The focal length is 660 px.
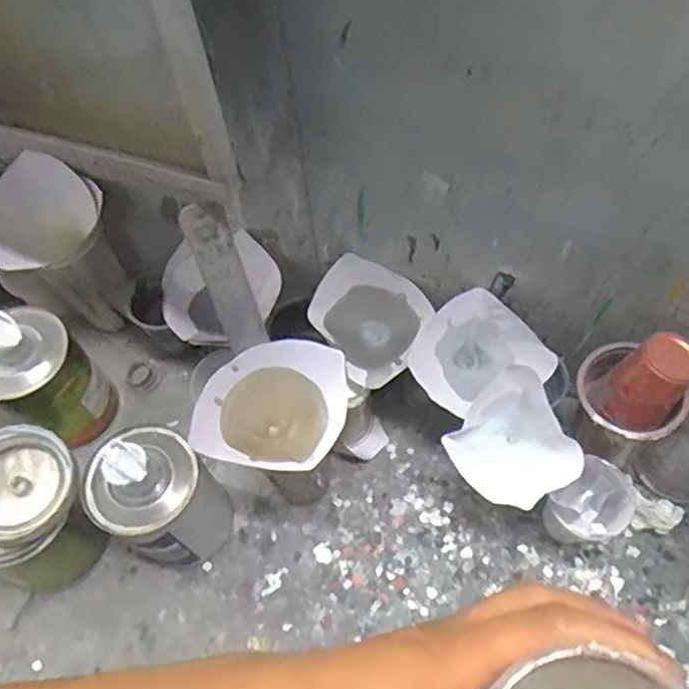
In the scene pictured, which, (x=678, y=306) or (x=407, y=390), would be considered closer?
(x=678, y=306)

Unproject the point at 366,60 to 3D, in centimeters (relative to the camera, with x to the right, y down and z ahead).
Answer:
(1.5, -19.2, 45.6)

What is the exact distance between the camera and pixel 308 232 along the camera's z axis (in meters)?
0.64

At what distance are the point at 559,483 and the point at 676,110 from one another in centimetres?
30.3

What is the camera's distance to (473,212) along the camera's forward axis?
543 mm

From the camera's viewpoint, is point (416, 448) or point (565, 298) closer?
point (565, 298)

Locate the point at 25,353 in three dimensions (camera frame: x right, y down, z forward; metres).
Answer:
(-0.297, 0.009, 0.630)

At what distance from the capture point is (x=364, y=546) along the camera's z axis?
0.68 metres

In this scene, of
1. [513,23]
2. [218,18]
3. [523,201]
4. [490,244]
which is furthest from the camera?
[490,244]

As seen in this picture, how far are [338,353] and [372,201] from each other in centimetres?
13.5

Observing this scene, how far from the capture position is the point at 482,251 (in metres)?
0.58

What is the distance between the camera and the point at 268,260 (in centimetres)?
70.5

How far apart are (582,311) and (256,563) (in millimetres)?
405

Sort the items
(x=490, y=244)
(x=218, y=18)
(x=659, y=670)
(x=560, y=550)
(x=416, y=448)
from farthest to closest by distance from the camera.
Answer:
(x=416, y=448), (x=560, y=550), (x=490, y=244), (x=218, y=18), (x=659, y=670)

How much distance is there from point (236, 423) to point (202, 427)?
0.153ft

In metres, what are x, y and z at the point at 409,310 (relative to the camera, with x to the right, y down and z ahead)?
(0.068, -0.035, 0.692)

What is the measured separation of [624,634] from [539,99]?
33.2 cm

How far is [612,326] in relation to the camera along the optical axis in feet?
1.98

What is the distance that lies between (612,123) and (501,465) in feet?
0.96

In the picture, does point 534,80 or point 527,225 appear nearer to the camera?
point 534,80

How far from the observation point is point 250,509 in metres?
0.69

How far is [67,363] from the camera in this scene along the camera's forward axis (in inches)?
26.56

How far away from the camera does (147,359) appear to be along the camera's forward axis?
2.531ft
